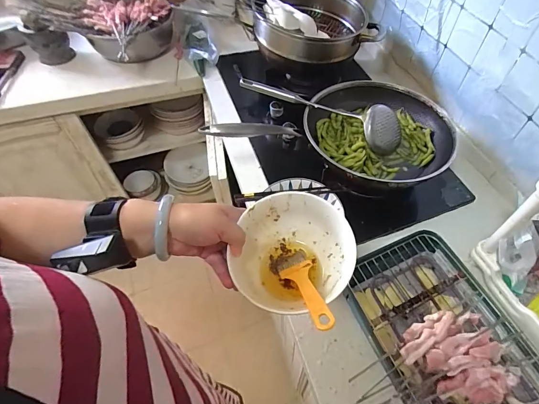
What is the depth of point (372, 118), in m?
0.722
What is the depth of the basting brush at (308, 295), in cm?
39.5
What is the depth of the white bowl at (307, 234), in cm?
43.0
